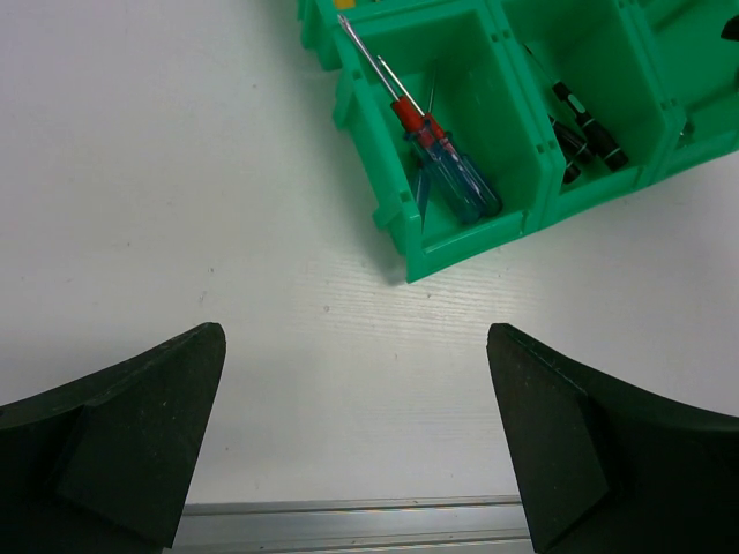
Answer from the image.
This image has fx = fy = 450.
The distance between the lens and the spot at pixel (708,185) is 44.9cm.
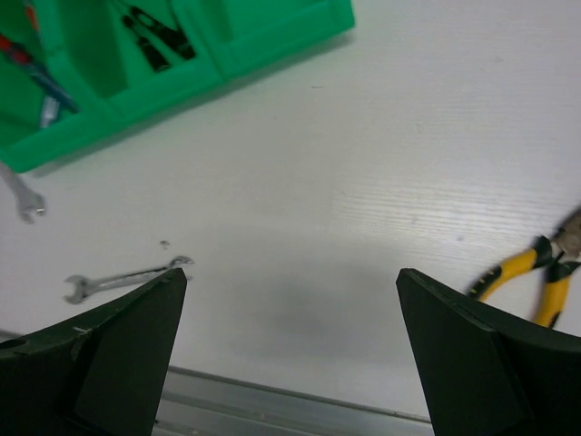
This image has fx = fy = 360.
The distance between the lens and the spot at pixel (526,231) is 27.6cm.
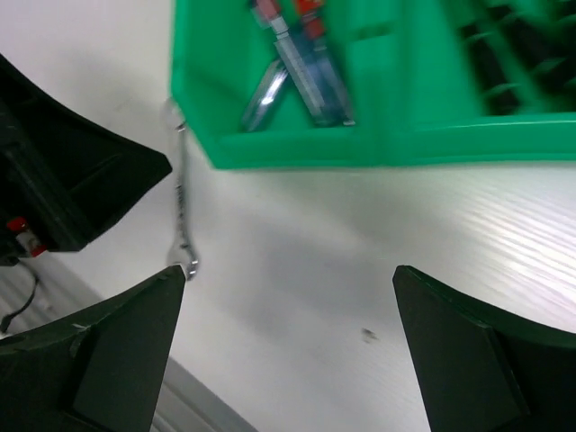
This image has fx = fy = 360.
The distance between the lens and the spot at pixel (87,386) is 7.9cm.
